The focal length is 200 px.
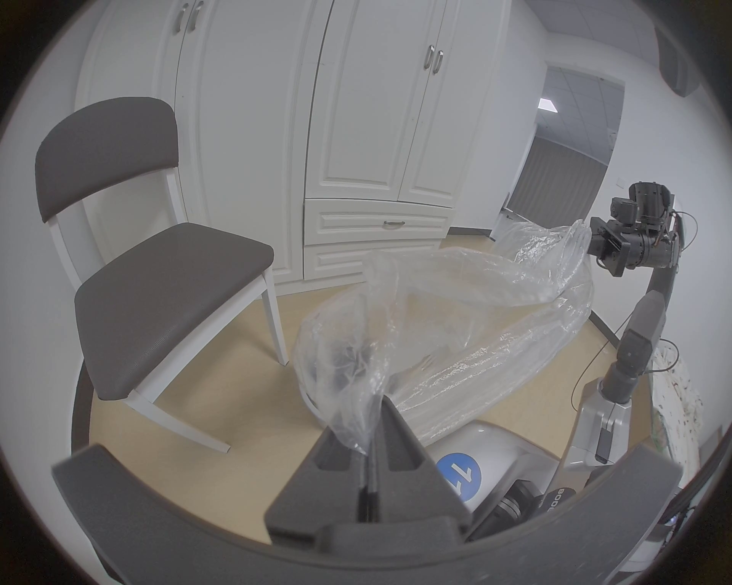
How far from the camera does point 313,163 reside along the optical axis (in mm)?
563

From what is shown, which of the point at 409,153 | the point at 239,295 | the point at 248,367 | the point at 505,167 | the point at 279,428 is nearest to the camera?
the point at 239,295

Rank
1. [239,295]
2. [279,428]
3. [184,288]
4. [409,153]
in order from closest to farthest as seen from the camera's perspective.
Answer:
1. [184,288]
2. [239,295]
3. [279,428]
4. [409,153]

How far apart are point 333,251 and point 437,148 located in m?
0.643

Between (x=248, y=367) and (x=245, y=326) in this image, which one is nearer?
(x=248, y=367)

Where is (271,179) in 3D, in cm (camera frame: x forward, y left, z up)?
(53.8, 29.9, 36.3)

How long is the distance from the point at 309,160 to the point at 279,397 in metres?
0.760

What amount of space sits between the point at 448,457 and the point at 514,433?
0.704 ft

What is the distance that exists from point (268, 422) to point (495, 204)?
2813 mm

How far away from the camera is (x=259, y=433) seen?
17.51 inches

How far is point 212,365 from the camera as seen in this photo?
55.5 cm

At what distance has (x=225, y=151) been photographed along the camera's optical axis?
41.6cm

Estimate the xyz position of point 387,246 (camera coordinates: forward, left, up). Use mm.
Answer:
(958, -108, 229)

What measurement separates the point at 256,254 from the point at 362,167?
0.523m

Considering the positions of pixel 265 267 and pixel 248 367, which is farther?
pixel 248 367

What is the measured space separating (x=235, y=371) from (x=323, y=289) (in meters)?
0.541

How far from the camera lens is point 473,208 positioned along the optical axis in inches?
73.80

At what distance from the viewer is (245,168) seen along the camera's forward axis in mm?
480

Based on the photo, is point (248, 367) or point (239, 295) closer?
point (239, 295)

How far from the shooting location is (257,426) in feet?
1.505

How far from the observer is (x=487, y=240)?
2150 millimetres

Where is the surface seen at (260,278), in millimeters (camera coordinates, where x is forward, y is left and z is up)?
(384, 219, 32)

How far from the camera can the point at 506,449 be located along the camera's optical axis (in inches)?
11.48
